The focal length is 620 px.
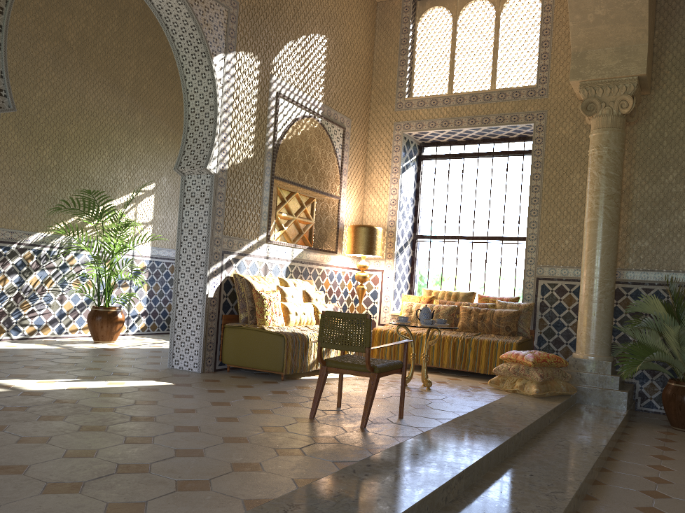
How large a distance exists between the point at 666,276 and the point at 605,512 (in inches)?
231

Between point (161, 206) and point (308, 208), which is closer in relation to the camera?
point (308, 208)

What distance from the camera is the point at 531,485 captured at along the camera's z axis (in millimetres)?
5459

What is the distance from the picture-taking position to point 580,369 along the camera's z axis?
34.7 ft

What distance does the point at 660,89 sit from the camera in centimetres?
1128

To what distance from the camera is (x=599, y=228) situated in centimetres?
1070

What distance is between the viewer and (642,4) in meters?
10.1

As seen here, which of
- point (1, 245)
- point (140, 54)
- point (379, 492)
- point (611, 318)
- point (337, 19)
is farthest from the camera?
point (140, 54)

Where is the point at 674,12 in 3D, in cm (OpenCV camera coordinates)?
(593, -434, 1128)

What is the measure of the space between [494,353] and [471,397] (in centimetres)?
223

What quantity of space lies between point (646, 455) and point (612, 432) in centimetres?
52

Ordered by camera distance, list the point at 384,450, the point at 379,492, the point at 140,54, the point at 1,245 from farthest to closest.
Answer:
the point at 140,54 > the point at 1,245 > the point at 384,450 > the point at 379,492

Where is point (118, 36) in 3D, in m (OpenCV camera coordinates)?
(-5.07, -4.97, 14.33)

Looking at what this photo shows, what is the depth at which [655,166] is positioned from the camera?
1120 cm

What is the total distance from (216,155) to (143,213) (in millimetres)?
6047

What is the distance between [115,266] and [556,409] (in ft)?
30.5

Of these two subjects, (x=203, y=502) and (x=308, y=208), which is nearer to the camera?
(x=203, y=502)

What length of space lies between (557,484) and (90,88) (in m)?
12.4

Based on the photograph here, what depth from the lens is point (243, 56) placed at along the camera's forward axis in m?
10.3

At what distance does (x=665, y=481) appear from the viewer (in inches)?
257

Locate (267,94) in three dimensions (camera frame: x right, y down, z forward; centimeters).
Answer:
(-130, -278, 1085)

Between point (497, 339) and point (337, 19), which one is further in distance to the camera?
point (337, 19)

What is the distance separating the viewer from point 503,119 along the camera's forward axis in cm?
1265
